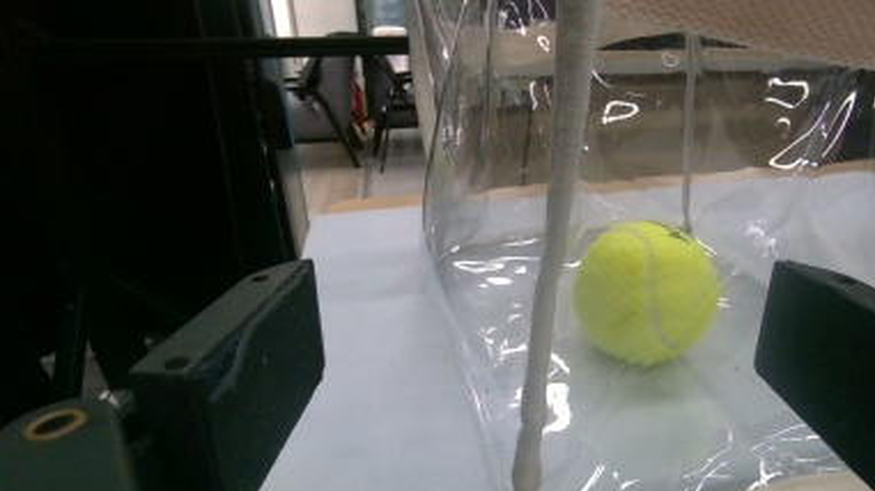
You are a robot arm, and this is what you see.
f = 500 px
[request] Hey, how wide's the ball at (646, 292)? Tell me briefly.
[reply] Roughly 68 millimetres.
